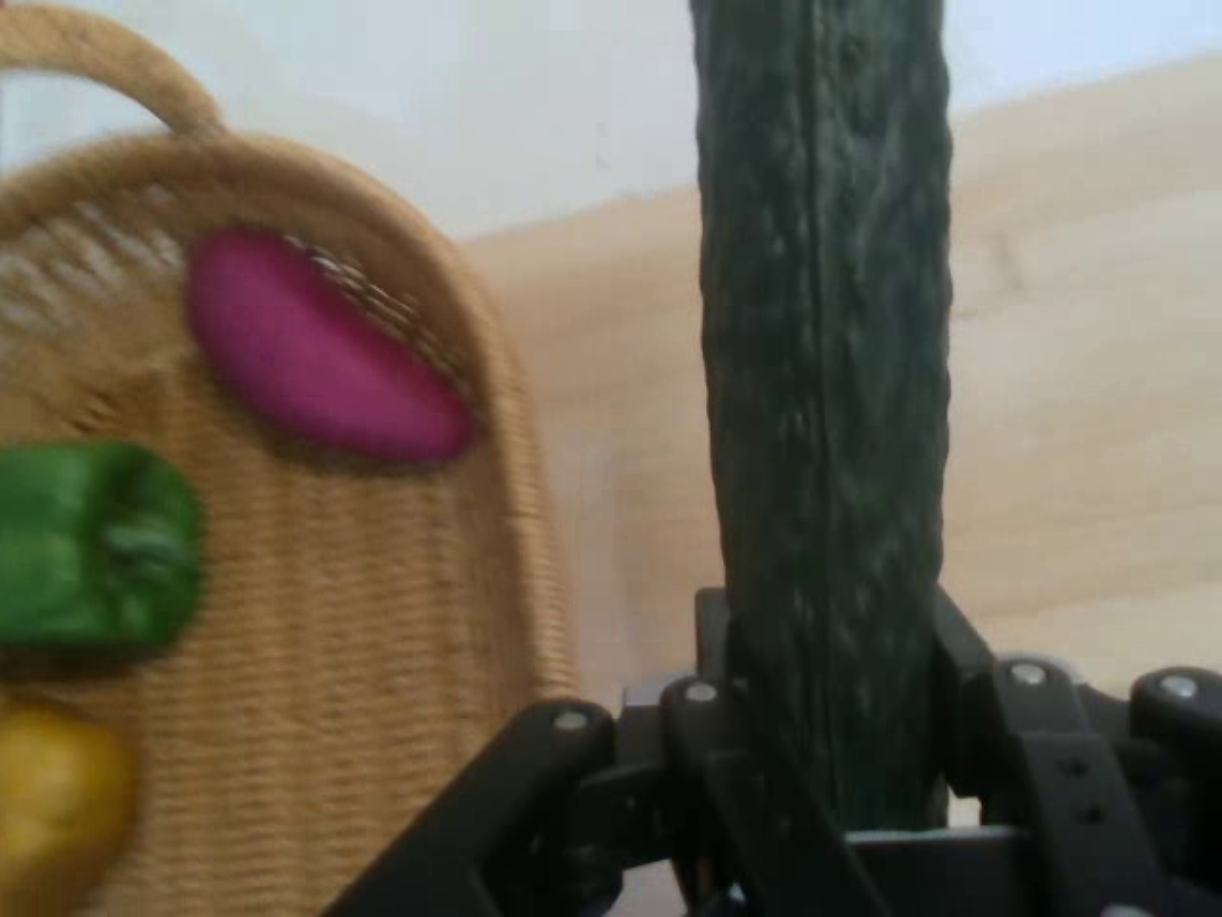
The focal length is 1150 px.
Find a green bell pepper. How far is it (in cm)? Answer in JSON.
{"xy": [90, 541], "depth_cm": 34.2}
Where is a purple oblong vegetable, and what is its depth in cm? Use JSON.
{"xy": [319, 356], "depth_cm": 36.2}
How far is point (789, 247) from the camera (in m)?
0.137
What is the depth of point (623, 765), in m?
0.133
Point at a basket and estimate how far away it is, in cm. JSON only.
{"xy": [382, 631], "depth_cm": 37.5}
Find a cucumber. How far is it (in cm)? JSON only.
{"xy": [823, 383], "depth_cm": 13.9}
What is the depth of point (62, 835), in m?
0.333
